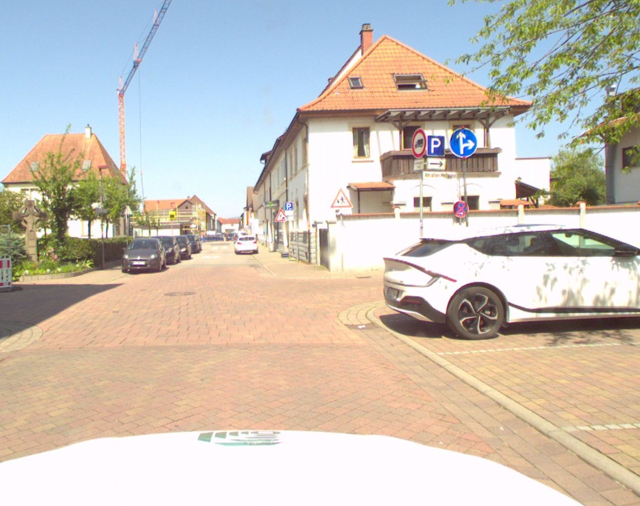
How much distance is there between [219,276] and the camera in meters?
18.0

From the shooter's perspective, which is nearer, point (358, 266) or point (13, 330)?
point (13, 330)

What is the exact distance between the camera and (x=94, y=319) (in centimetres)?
908

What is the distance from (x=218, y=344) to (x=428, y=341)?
2869mm

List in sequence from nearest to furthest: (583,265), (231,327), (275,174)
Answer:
(583,265) < (231,327) < (275,174)

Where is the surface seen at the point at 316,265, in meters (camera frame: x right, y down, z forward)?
(-0.36, 0.51, 21.73)

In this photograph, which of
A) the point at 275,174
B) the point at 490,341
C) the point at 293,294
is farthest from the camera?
the point at 275,174

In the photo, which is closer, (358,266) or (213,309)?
(213,309)

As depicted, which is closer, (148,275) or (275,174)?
(148,275)

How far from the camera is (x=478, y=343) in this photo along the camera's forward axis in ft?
23.9

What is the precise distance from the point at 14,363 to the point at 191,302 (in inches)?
204

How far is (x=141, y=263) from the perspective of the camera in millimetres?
20525

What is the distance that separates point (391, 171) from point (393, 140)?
2.03m

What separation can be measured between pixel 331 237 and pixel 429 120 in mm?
8370

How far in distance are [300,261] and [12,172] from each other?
42.7 m

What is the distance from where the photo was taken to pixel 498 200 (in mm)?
22726

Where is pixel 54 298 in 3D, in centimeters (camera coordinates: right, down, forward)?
(-681, 116, 1209)

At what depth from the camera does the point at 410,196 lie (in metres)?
22.2

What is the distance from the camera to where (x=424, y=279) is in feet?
24.9

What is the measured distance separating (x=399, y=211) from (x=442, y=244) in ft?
38.2

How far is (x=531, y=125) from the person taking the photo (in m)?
8.45

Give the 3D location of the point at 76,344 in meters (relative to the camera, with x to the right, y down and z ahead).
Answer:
(-3.60, 1.33, 7.01)

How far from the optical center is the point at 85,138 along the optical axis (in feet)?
184
